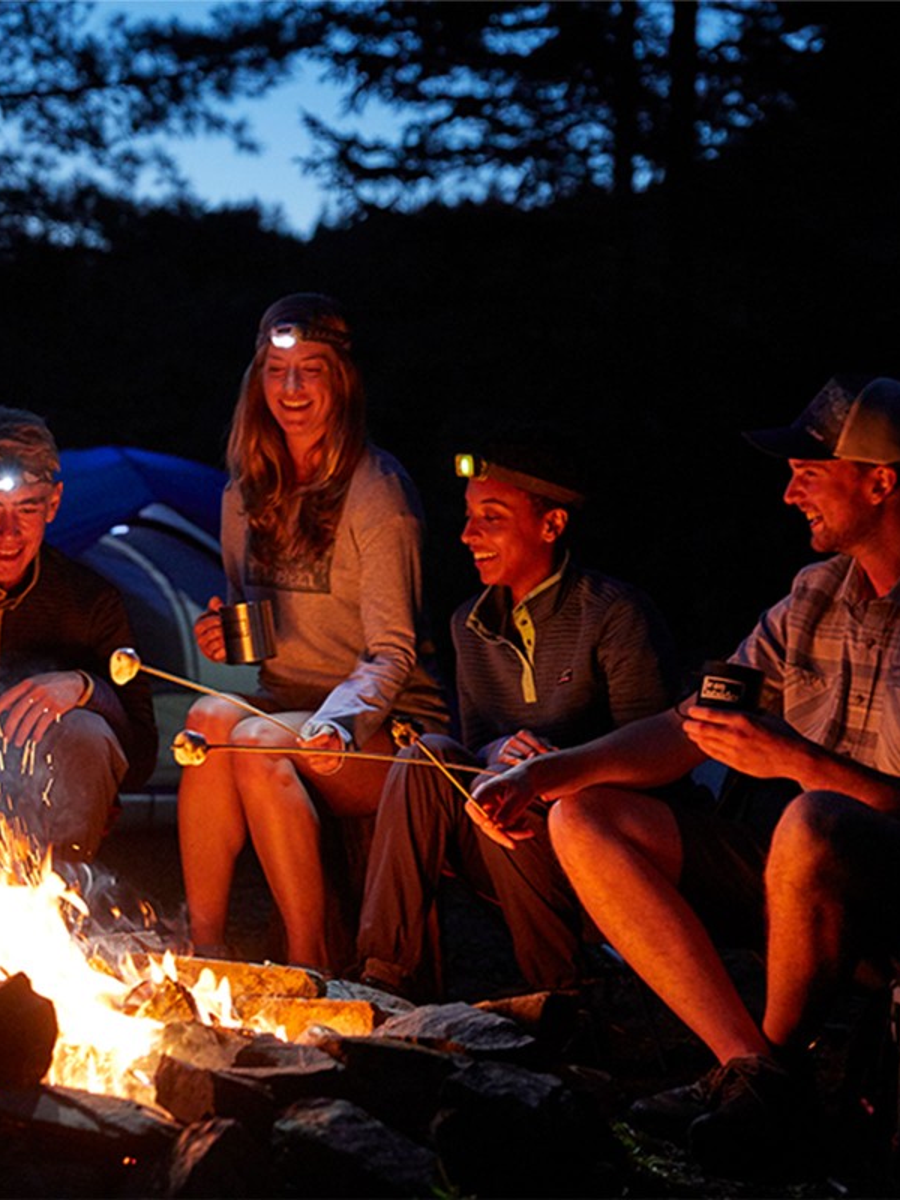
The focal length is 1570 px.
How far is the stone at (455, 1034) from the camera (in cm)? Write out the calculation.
Edge pixels: (384, 1020), (535, 1044)
Physical span ≈ 35.5 cm
Span in the image = √((535 − 384)² + (1044 − 1020)²) = 153 px
Distance = focal length × physical span ÷ span in the image = 1570 × 35.5 ÷ 153 = 364.3 cm
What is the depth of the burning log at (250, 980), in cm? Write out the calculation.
Edge pixels: (177, 974), (325, 985)
Physical span ≈ 38.1 cm
Span in the image = √((325 − 177)² + (985 − 974)²) = 148 px
Distance = focal length × physical span ÷ span in the image = 1570 × 38.1 ÷ 148 = 404.2 cm
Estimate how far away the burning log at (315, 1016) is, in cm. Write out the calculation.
Edge pixels: (242, 1019), (379, 1016)
Physical span ≈ 33.9 cm
Span in the image = √((379 − 242)² + (1019 − 1016)²) = 137 px
Distance = focal length × physical span ÷ span in the image = 1570 × 33.9 ÷ 137 = 388.5 cm
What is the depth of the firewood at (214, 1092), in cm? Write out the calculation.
Edge pixels: (154, 1084), (275, 1116)
Physical span ≈ 25.5 cm
Span in the image = √((275 − 154)² + (1116 − 1084)²) = 125 px
Distance = focal length × physical span ÷ span in the image = 1570 × 25.5 ÷ 125 = 320.3 cm
